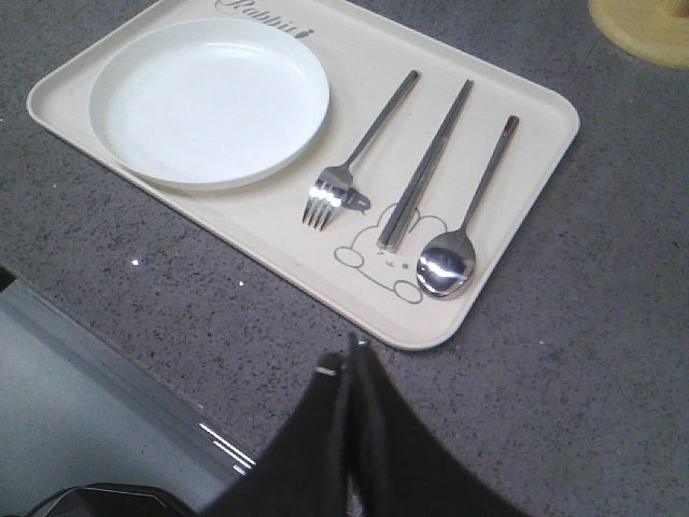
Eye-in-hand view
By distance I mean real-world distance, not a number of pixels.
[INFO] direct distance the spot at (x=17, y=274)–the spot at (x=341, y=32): 330 mm
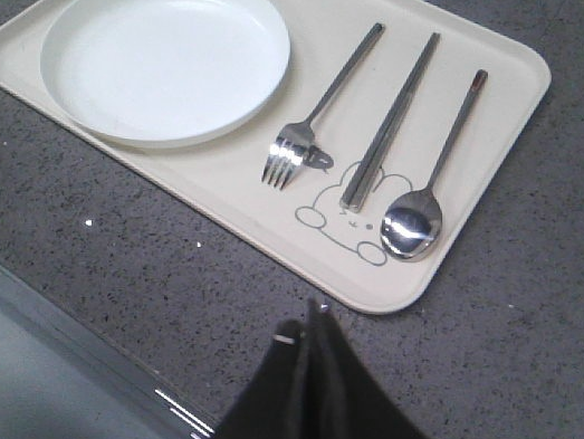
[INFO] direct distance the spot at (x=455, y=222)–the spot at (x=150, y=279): 197 mm
